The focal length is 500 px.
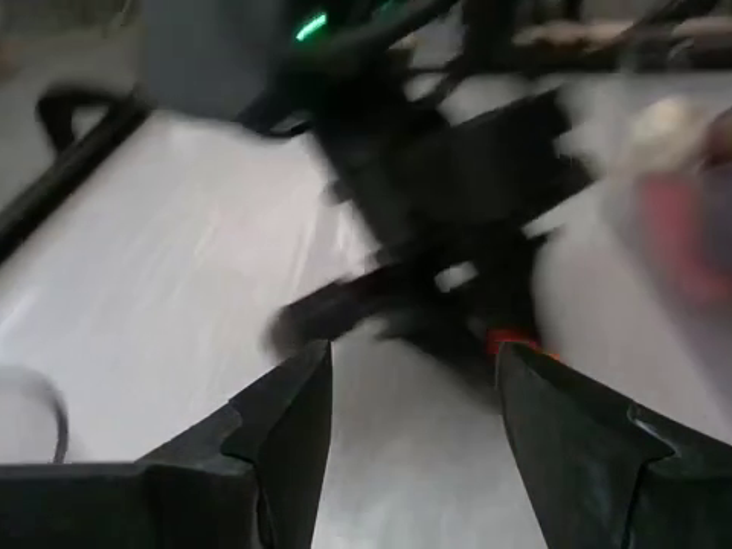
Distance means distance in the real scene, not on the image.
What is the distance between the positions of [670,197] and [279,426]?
11.46 inches

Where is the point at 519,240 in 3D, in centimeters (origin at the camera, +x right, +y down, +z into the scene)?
(6.8, -1.5, 21.9)

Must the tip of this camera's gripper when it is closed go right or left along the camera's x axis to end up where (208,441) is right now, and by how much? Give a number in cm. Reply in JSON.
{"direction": "left", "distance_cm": 3.1}

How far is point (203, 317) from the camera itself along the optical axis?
0.970ft

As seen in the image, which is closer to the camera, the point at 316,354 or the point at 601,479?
the point at 601,479

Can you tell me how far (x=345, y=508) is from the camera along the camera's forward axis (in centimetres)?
20.7

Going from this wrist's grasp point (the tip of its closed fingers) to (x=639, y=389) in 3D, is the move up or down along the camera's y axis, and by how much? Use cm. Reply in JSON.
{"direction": "down", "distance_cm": 3.6}

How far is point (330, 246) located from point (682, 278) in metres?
0.218

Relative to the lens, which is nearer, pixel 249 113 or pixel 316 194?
pixel 249 113

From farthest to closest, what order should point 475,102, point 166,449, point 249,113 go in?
point 475,102
point 249,113
point 166,449

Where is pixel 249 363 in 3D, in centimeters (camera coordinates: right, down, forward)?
(-6.3, 4.8, 26.8)

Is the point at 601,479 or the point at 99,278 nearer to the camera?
the point at 601,479

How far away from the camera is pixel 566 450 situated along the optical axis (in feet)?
0.246

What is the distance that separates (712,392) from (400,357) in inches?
6.03

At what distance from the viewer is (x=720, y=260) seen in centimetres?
24.7

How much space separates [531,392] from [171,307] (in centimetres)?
26.4

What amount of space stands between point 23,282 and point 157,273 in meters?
0.092

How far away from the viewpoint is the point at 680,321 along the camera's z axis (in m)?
0.270

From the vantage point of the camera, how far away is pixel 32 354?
28.2 cm

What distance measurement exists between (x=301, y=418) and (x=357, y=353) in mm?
193

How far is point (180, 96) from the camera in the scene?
0.166 meters

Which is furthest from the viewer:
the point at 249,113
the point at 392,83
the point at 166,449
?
the point at 392,83

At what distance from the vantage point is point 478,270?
0.206 metres

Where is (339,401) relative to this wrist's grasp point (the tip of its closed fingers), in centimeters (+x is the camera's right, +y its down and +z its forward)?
(-2.4, 4.3, 13.7)

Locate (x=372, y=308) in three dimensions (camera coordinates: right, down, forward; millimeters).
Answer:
(3, 13, 184)

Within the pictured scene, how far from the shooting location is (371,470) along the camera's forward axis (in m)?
0.219

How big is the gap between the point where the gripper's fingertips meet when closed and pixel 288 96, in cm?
10.8
